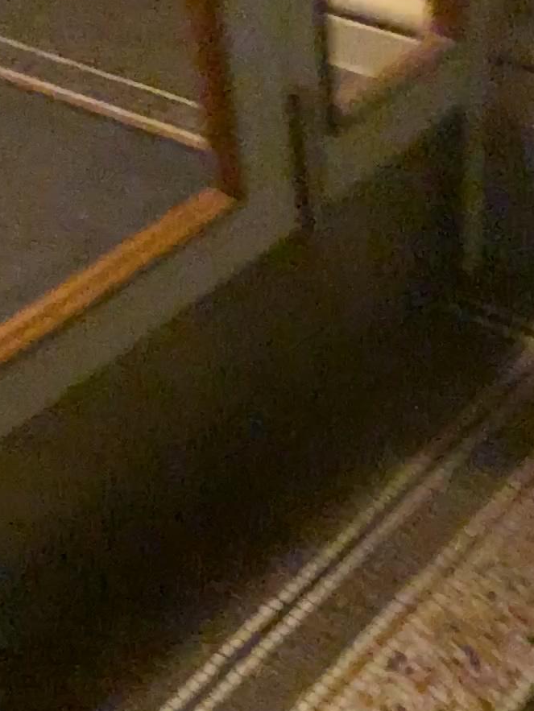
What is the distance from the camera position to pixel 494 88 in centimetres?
199

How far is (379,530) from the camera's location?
1.76 meters

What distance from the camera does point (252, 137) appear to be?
66.5 inches

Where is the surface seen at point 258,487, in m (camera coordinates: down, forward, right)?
(0.19, 1.85, -0.01)

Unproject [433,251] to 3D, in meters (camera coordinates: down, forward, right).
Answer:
(-0.17, 2.13, 0.27)

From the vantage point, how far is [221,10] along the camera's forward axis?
5.16 feet

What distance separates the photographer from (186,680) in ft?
5.25

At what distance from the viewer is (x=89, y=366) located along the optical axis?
1.61 m

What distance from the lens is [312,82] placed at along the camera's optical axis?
176 centimetres

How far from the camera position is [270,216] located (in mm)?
1785

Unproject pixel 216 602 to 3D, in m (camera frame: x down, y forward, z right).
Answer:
(0.33, 1.69, -0.07)

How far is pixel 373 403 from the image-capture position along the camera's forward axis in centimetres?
196
